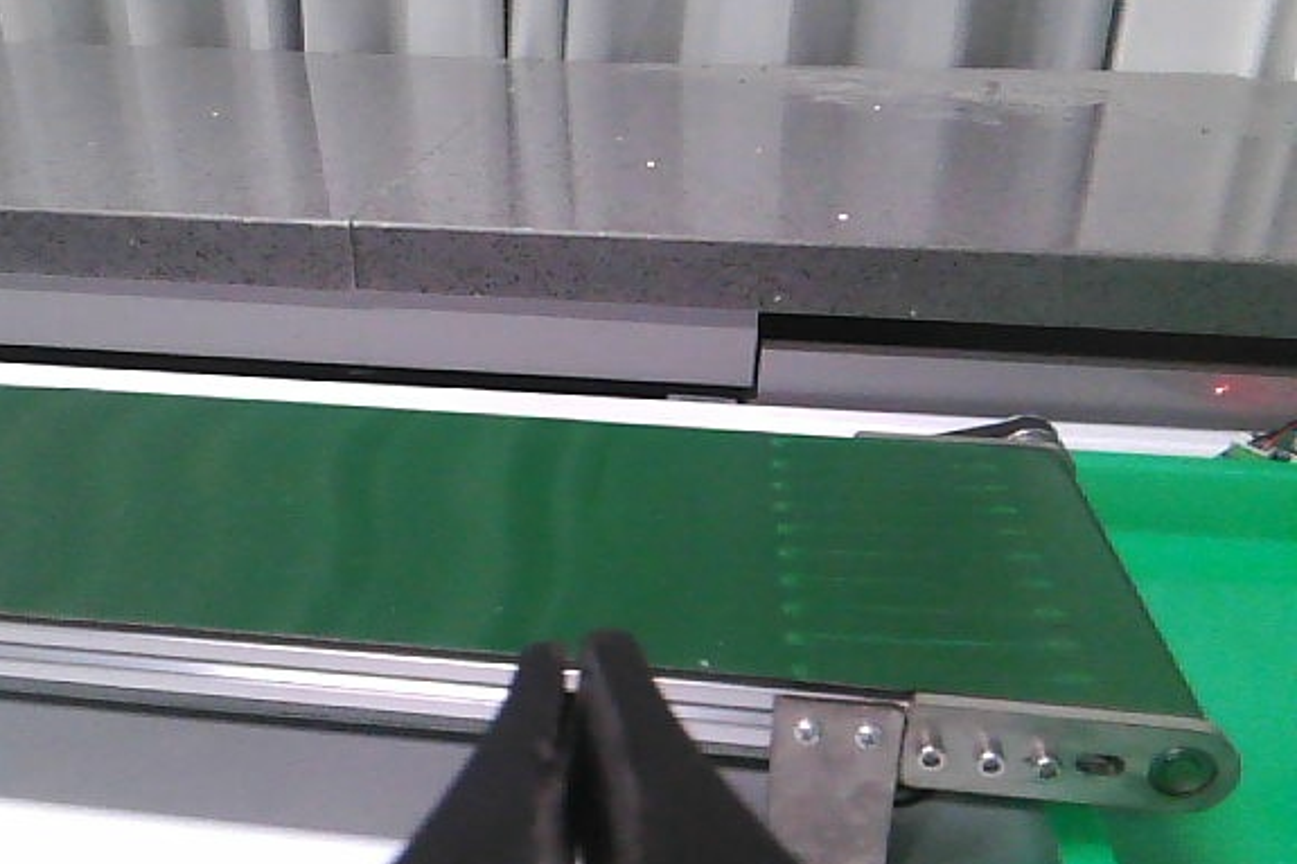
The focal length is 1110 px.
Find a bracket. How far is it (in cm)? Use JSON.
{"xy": [833, 745], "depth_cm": 30.0}
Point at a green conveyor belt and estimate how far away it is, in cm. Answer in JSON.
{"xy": [903, 565], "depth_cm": 35.2}
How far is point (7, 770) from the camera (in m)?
0.369
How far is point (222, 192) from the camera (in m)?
0.658
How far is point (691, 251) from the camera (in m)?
0.583
